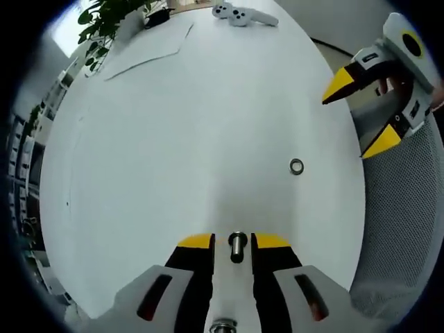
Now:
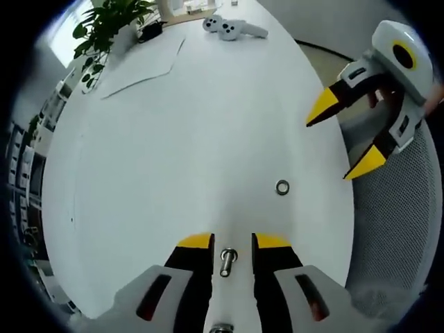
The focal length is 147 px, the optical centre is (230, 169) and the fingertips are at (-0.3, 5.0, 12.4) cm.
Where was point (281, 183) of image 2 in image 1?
[295, 162]
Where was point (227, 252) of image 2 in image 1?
[236, 236]
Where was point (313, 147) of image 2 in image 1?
[326, 130]
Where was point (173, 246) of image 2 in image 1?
[174, 246]
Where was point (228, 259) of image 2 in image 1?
[238, 243]
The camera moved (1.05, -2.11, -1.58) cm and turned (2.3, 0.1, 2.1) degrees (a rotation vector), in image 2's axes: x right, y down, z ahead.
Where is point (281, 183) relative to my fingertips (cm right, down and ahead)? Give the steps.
Match in image 1: (295, 162)
Lens distortion: small
With the camera's turn undone = (295, 162) rotated by (-2.3, -0.1, -2.1) degrees = (294, 166)
Parallax in y = 166 - 183 = -17 px
Pixels from centre = 166 - 169 = -3 px
Depth = (focal length · move down - pixels from centre · move ahead) / parallax = (147 · (-2.11) - (-3) · (-1.58)) / (-17) = (-310.17 - 4.74) / (-17) = -314.91 / (-17) = 18.5 cm
Right of the camera ≈ 6.7 cm
Down from the camera ≈ 1.9 cm
Offset = (right, down, depth) - fingertips = (6.7, 1.9, 18.5) - (-0.3, 5.0, 12.4) = (7.0, -3.1, 6.1) cm
Between the fingers? no
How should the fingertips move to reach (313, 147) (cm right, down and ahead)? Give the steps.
Match in image 1: (326, 130)
Lens distortion: too large to triangulate
Depth by eye ≈ 19.1 cm
Right of the camera ≈ 12.3 cm
Down from the camera ≈ -3.2 cm
Offset = (right, down, depth) - fingertips = (12.3, -3.2, 19.1) - (-0.3, 5.0, 12.4) = (12.6, -8.2, 6.7) cm
Between the fingers? no
